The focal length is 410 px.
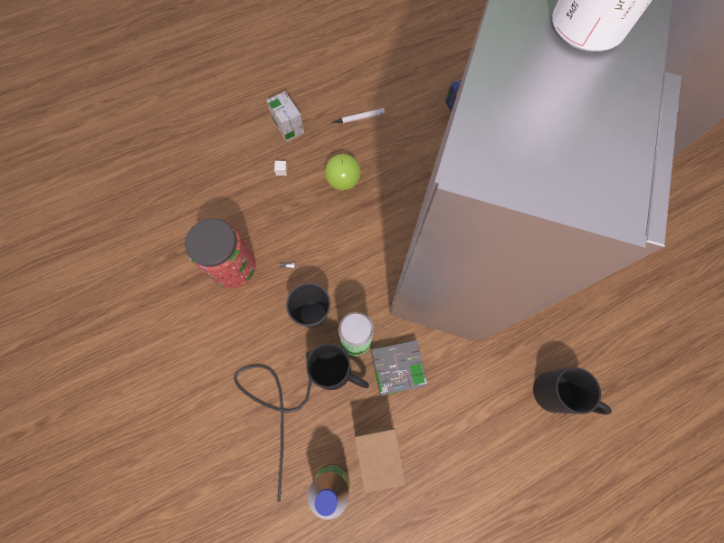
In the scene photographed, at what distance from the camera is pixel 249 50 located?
0.949 meters

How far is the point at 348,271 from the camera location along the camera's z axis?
785 millimetres

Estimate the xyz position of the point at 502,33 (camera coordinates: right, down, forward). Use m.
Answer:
(0.125, -0.212, 0.364)

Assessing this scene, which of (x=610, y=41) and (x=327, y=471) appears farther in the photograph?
(x=327, y=471)

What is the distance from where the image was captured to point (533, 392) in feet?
2.356

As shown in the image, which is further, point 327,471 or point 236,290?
point 236,290

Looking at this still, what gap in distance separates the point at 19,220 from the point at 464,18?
1.071 meters

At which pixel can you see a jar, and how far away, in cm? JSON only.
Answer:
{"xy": [220, 252], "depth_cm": 65.2}

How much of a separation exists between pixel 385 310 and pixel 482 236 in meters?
0.416

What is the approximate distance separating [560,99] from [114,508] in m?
0.831

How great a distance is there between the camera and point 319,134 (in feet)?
2.888

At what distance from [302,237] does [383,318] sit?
0.734 feet

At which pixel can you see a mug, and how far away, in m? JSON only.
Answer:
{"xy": [331, 367], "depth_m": 0.725}

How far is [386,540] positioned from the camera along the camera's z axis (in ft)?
2.123

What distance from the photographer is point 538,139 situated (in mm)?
330

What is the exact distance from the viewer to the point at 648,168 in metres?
0.323

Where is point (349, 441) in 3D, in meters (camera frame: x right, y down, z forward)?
(-0.021, 0.287, 0.692)

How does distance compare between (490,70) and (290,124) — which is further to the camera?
(290,124)

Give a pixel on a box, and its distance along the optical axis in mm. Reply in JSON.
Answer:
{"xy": [379, 459], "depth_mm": 596}

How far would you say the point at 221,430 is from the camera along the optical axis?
695 mm
